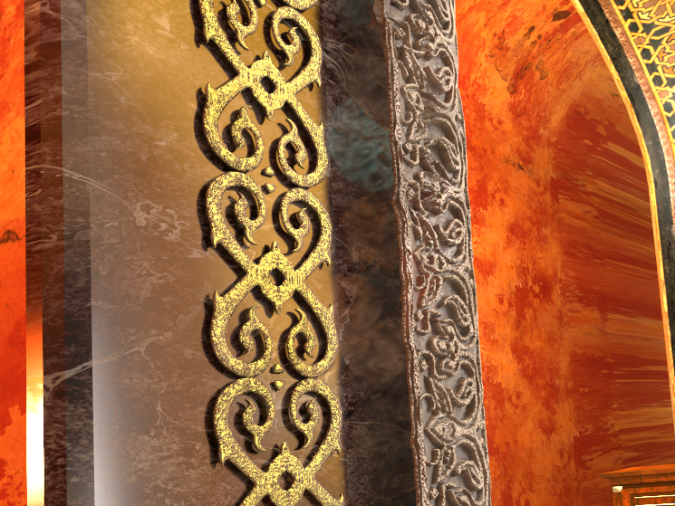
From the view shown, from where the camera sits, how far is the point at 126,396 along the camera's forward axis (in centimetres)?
120

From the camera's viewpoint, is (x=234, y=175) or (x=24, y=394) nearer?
(x=24, y=394)

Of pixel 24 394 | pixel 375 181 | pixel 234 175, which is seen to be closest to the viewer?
pixel 24 394

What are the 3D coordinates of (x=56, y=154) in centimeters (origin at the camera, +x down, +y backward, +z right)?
(-13, -124, -37)

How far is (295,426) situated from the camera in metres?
1.35

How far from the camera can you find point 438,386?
1460 mm

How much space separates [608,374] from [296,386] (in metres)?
7.54

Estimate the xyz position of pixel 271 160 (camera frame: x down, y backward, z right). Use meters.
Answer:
(-0.16, -1.47, -0.11)

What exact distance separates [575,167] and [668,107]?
11.9 ft

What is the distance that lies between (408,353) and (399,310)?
16 centimetres

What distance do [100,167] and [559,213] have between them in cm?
740

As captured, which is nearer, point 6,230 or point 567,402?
point 6,230

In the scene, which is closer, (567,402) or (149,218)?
(149,218)

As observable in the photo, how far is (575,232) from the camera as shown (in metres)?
8.33

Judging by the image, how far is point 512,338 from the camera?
713 centimetres

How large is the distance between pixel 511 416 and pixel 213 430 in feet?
19.6

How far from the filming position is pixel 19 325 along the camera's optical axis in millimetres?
1219

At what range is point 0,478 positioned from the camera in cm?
121

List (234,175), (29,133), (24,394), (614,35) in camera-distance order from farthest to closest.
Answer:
1. (614,35)
2. (234,175)
3. (29,133)
4. (24,394)

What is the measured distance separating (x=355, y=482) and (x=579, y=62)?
731 centimetres

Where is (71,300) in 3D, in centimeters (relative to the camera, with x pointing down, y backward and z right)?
(7, -119, -35)

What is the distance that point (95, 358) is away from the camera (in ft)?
3.90

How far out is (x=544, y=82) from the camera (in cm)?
785
